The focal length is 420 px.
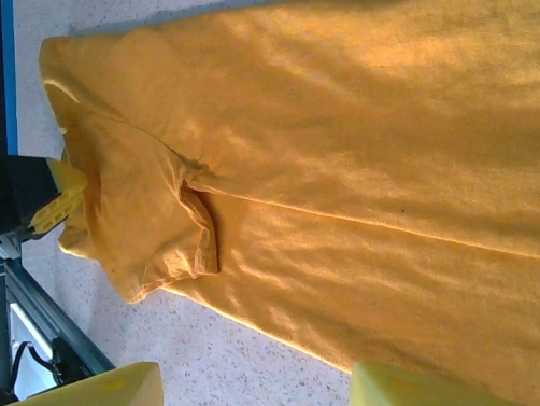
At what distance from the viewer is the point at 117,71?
0.341 metres

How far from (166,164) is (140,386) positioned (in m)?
0.259

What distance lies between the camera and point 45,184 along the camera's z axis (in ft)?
1.116

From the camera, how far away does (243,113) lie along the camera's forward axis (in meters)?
0.264

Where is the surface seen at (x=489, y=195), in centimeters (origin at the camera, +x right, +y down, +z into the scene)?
(9.1, -0.3, 17.9)

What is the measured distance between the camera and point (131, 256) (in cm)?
37.1

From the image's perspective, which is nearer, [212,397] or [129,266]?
[212,397]

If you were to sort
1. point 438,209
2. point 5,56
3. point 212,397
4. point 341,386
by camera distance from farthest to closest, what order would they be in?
point 5,56 > point 212,397 > point 341,386 > point 438,209

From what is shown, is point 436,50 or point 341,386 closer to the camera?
point 436,50

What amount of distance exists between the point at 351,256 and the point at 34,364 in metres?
0.587

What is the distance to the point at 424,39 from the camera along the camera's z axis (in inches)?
7.47

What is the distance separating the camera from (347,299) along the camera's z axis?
230mm

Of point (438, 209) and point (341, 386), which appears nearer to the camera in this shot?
point (438, 209)

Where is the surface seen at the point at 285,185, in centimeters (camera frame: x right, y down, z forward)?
(0.9, -1.0, 24.7)

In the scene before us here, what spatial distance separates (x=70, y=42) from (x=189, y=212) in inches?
8.83

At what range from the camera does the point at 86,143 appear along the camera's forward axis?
0.392m

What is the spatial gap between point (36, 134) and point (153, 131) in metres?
0.274

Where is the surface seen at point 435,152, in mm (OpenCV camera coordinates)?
(73, -22, 192)

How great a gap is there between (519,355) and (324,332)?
0.320 ft

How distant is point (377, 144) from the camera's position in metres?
0.210

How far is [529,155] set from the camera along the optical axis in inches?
6.62

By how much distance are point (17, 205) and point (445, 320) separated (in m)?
0.314

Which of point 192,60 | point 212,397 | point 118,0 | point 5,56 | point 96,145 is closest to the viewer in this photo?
point 192,60
